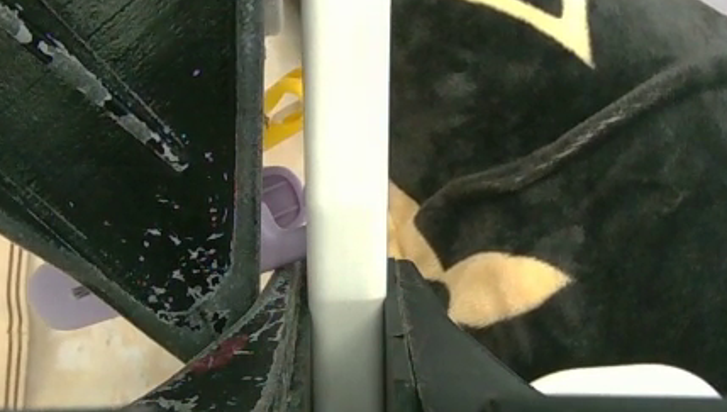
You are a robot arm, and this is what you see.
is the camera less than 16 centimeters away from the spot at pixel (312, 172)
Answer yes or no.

yes

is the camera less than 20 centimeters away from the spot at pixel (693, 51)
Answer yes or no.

no

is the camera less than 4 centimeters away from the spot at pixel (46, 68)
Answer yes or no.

no

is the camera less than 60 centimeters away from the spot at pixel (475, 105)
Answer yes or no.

yes

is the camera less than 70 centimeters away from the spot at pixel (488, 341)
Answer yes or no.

yes

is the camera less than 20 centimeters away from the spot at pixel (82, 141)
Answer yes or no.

yes

